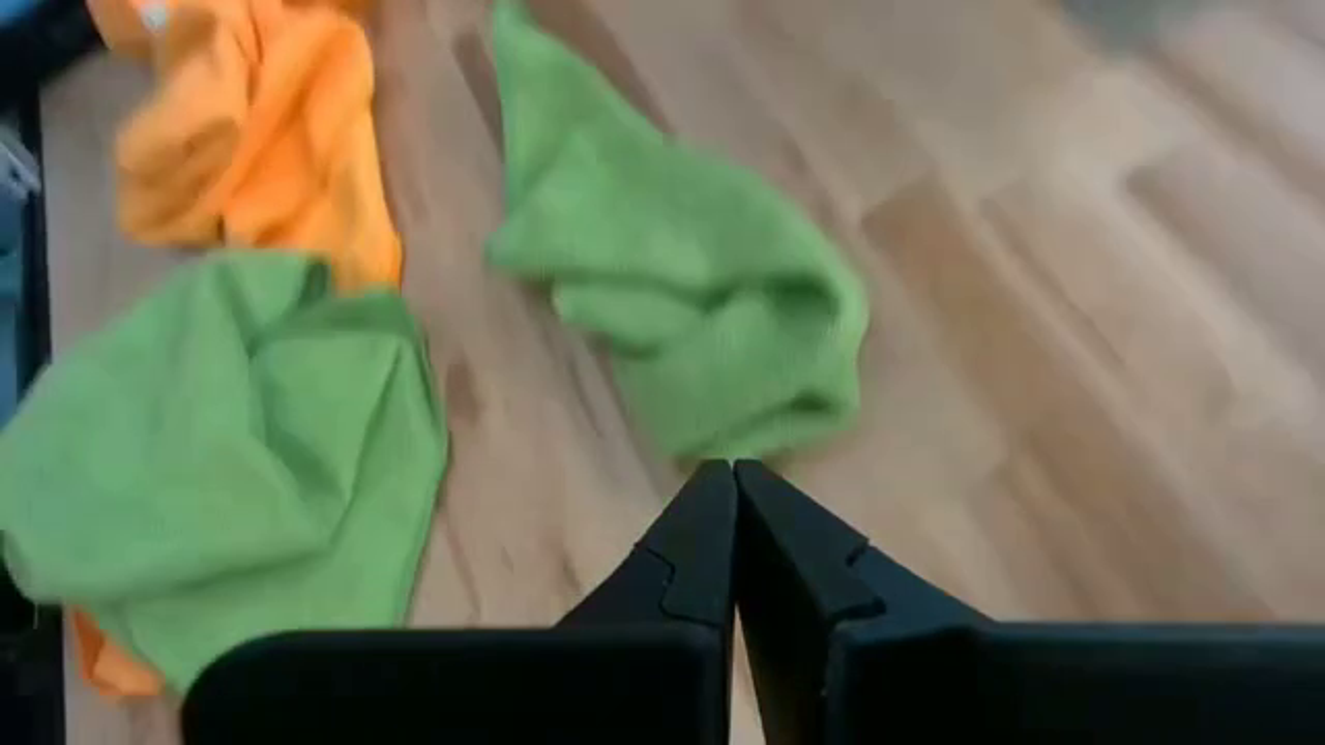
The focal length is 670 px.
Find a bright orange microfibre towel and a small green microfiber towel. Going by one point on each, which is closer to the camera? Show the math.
Bright orange microfibre towel: pixel (245, 147), depth ≈ 38.4 cm
Small green microfiber towel: pixel (692, 270), depth ≈ 27.3 cm
Depths: 27.3 < 38.4
Closer to the camera: small green microfiber towel
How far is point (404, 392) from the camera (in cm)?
31.9
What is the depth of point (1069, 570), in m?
0.230
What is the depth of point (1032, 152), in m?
0.282
